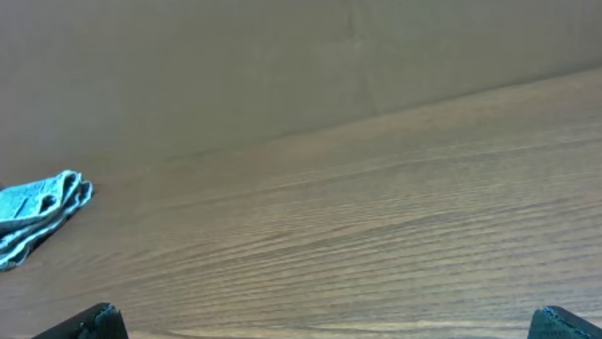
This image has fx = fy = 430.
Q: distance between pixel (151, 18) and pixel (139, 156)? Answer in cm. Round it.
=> The distance is about 27 centimeters.
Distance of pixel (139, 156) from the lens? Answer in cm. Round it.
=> 80 centimeters from the camera.
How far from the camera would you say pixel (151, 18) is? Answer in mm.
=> 627 millimeters from the camera.
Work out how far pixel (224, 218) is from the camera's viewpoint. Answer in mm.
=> 533 millimeters, roughly.
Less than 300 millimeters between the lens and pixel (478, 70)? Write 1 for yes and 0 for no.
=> 0
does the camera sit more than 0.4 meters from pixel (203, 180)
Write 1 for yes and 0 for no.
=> 1
